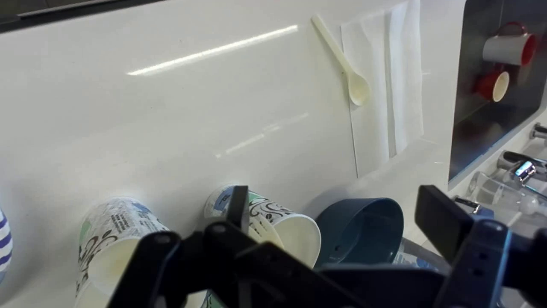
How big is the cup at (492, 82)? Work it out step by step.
Real span ≈ 10.1 cm
Endpoints: (486, 99), (498, 70)
Span in pixels = √((498 - 486)² + (99 - 70)²) = 31 px
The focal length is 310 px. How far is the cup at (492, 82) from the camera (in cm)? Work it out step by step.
Depth = focal length · real span / span in pixels = 310 · 10.1 / 31 = 101.0 cm
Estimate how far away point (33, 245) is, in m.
0.26
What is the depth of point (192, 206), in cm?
34.1
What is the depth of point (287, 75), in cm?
36.3
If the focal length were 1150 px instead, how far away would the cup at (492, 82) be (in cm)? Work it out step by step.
Depth = focal length · real span / span in pixels = 1150 · 10.1 / 31 = 374.7 cm
